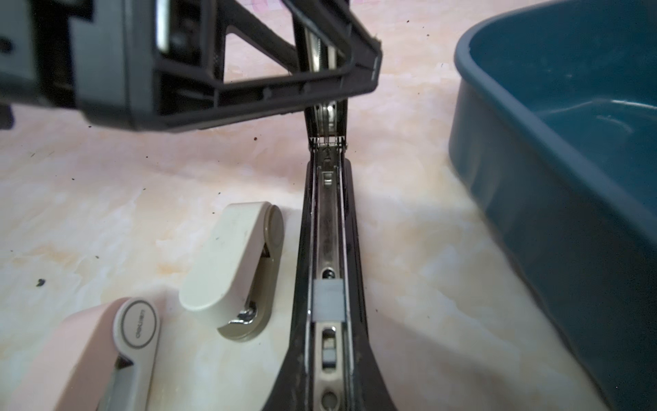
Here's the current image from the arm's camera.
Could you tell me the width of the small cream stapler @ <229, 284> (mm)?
Approximately 41 mm.
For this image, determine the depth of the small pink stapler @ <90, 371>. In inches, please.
The camera is 3.5 in from the small pink stapler @ <90, 371>.
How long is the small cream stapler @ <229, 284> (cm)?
I'd guess 6.2 cm.
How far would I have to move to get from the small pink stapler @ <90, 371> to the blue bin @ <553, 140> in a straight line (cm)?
Best guess: 17.9 cm.
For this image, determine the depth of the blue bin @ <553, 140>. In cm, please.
Roughly 7.0 cm from the viewpoint.
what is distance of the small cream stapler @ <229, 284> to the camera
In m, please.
0.090 m, roughly.
